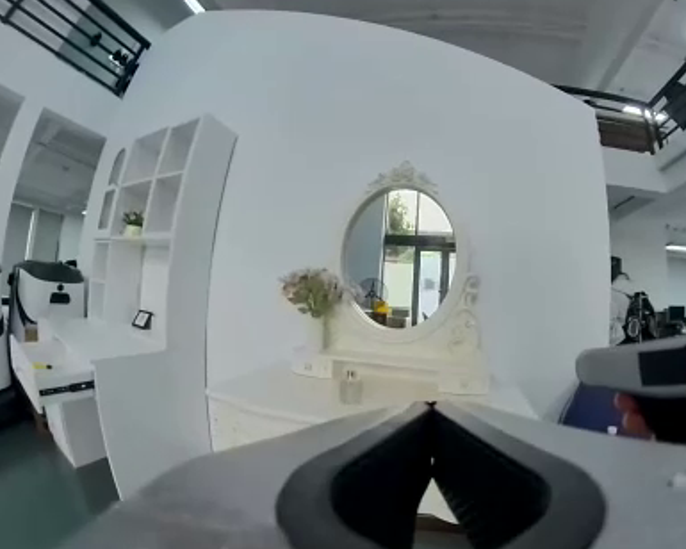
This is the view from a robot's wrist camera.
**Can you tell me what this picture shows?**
A gripper faces a cream vanity table with an ornate mirror against a white wall, with a white desk and shelf unit to the left.

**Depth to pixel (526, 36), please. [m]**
The camera is 2.499 m from pixel (526, 36).

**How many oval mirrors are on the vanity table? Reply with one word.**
One

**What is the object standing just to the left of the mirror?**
It is a vase holding a bunch of flowers.

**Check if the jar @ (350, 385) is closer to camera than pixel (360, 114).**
Yes.

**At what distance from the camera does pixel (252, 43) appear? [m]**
Looks like 1.587 m.

